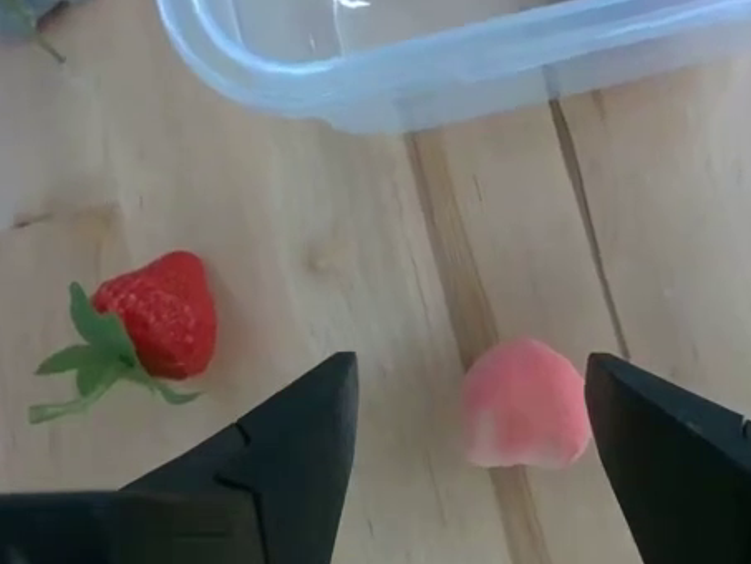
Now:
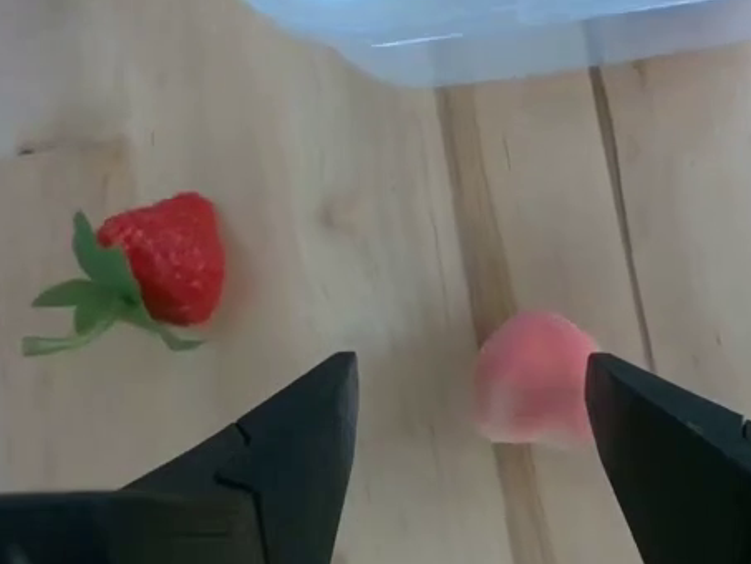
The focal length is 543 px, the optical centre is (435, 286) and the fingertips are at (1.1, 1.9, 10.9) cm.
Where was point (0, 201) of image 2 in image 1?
out of view
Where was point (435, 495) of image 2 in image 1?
[435, 521]
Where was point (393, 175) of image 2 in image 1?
[370, 218]
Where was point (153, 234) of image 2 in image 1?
[145, 296]
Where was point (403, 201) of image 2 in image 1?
[382, 242]
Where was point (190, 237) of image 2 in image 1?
[180, 295]
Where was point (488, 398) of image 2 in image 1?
[474, 426]
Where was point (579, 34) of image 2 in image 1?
[538, 74]
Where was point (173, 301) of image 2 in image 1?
[168, 357]
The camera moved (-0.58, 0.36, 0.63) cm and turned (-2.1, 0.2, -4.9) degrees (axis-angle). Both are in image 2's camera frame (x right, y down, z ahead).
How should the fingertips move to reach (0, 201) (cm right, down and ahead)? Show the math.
Same point in image 1: out of view, so can't triangulate
Depth by eye ≈ 15.3 cm
Right of the camera ≈ -12.5 cm
Down from the camera ≈ -2.4 cm
From the fingertips = (right, down, depth) - fingertips = (-12.5, -2.4, 15.3) - (1.1, 1.9, 10.9) = (-13.6, -4.3, 4.4) cm
Between the fingers? no
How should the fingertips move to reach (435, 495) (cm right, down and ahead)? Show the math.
Same point in image 1: (435, 521)
Lens distortion: small
With the camera's turn undone = (435, 521) rotated by (2.1, -0.2, 4.9) degrees = (414, 497)
Shift in x = 414 - 435 = -21 px
Pixels from centre = 414 - 435 = -21 px
Depth = (focal length * move right - pixels from centre * move ahead) / shift = (543 * (-0.58) - (-21) * 0.63) / (-21) = (-314.94 - (-13.23)) / (-21) = -301.71 / (-21) = 14.4 cm
Right of the camera = (x - centre x) * depth / focal length = (435 - 435) * 14.4 / 543 = 0.0 cm
Down from the camera = (y - centre y) * depth / focal length = (495 - 286) * 14.4 / 543 = 5.5 cm
From the fingertips = (right, down, depth) - fingertips = (0.0, 5.5, 14.4) - (1.1, 1.9, 10.9) = (-1.1, 3.6, 3.5) cm
Between the fingers? no
